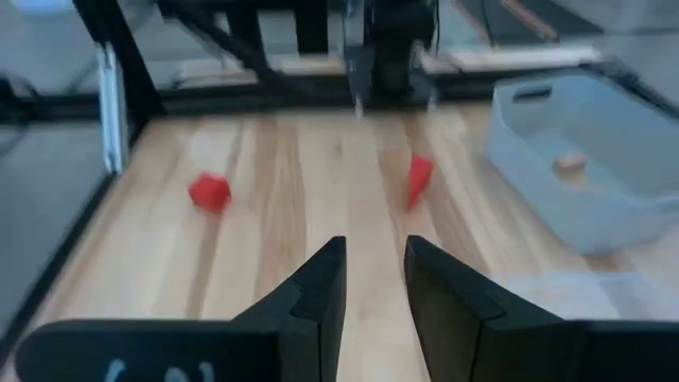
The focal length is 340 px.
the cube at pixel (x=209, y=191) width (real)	4 cm
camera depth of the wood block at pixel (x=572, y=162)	39 cm
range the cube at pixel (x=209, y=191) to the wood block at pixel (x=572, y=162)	41 cm
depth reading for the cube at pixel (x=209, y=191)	35 cm
